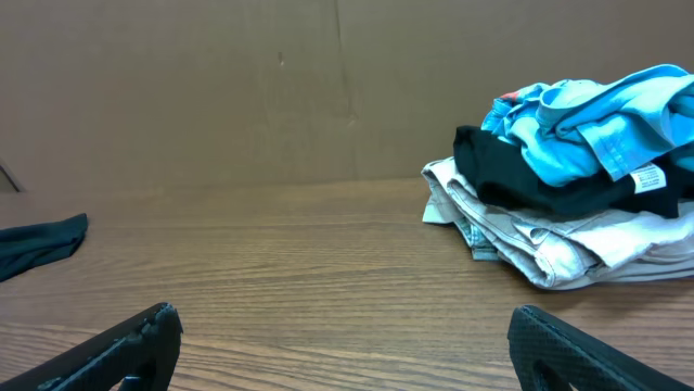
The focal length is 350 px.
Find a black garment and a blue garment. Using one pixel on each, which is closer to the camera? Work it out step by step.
Black garment: at (37, 244), depth ≈ 53.2 cm
Blue garment: at (587, 126), depth ≈ 29.9 cm
Comparison: 29.9 < 53.2
Closer to the camera: blue garment
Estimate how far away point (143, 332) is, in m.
0.079
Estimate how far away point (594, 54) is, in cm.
48.7
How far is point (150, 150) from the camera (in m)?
0.700
